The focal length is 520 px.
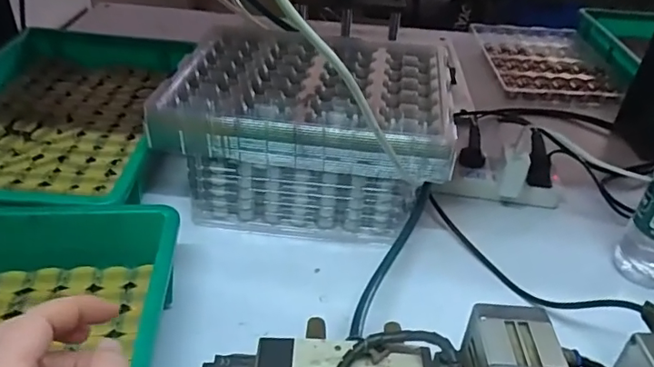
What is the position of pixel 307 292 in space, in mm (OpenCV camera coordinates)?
(-20, 112, 529)

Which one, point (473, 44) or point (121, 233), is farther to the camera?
point (473, 44)

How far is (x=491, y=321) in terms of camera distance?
0.35m

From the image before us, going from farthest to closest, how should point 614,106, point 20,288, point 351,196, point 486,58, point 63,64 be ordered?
point 486,58
point 614,106
point 63,64
point 351,196
point 20,288

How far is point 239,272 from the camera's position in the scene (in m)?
0.55

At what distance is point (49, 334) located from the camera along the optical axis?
0.855ft

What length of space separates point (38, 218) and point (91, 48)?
0.46 meters

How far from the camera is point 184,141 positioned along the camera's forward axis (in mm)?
544

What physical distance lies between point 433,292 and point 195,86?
1.127 ft

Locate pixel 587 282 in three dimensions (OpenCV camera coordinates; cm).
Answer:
(28.8, 10.9, 57.1)

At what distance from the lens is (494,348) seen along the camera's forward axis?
33.6 centimetres

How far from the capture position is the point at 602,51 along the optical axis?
1030mm

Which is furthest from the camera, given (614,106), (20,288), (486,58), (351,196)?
(486,58)

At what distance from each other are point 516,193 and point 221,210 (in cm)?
35.9

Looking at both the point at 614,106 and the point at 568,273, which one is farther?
the point at 614,106

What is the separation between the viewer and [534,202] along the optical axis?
659mm

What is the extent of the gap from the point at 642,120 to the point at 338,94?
52.8 cm

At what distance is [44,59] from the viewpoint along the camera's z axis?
31.73 inches

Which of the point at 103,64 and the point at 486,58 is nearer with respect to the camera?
the point at 103,64

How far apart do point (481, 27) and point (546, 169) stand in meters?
0.59

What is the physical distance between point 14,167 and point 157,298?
0.30 metres

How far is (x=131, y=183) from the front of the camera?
0.54 meters

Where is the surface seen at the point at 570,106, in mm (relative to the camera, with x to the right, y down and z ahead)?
(427, -134, 905)
